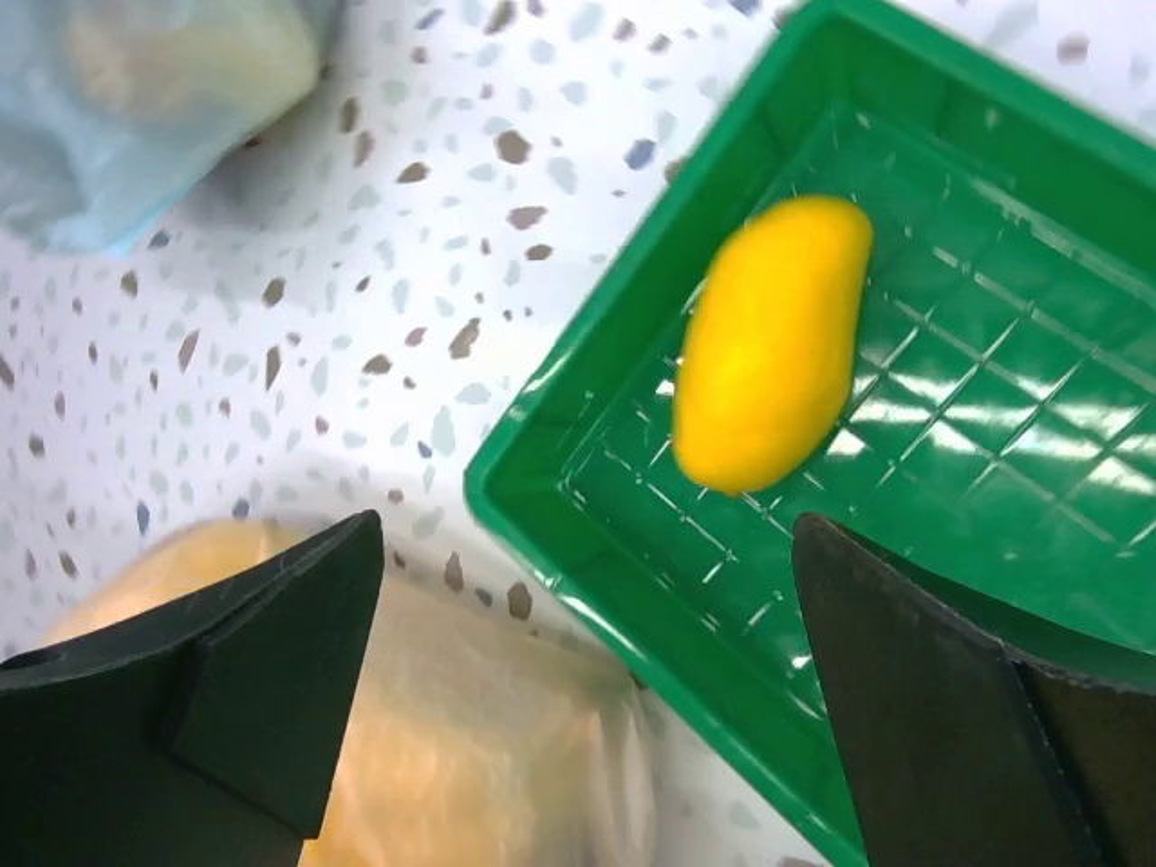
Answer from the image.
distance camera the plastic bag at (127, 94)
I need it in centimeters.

30.9 centimeters from the camera.

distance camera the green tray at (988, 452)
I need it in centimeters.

28.2 centimeters from the camera.

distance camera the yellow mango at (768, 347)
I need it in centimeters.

25.1 centimeters from the camera.

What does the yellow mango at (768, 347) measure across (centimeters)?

Around 6.3 centimeters across.

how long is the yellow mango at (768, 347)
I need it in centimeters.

11.0 centimeters, roughly.

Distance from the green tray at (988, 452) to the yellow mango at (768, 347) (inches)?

4.2 inches or so.

